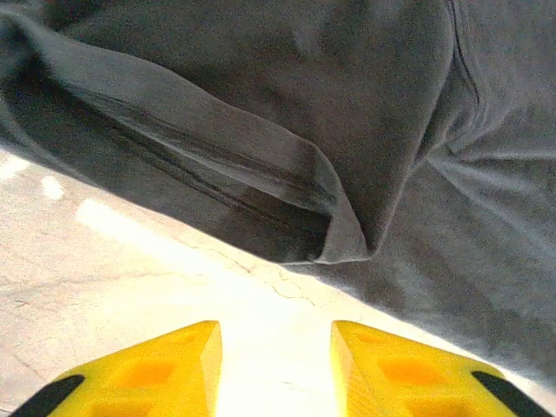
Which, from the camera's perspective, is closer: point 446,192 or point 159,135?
point 159,135

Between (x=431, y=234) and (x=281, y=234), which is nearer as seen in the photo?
(x=281, y=234)

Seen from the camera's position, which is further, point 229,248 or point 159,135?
point 229,248

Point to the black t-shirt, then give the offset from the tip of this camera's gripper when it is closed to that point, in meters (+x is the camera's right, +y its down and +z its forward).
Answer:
(347, 130), offset (0.037, -0.075, 0.080)

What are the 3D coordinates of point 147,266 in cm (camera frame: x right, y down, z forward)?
(-6.8, 3.1, 18.4)

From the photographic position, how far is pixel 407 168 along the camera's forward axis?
0.551 feet

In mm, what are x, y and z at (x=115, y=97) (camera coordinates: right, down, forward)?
(-64, -45, 137)

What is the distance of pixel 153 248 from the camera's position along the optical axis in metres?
0.181

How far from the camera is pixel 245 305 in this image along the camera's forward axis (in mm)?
207

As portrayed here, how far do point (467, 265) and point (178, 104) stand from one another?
21.2 centimetres

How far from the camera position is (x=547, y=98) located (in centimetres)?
19.6

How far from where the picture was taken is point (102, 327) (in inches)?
7.57

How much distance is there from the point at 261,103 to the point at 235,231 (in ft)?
0.209

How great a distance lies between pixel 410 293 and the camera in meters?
0.231

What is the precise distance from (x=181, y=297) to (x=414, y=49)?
17.9cm

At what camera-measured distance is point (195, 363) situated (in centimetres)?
6.6

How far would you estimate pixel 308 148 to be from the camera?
159mm

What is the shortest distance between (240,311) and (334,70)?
5.73 inches
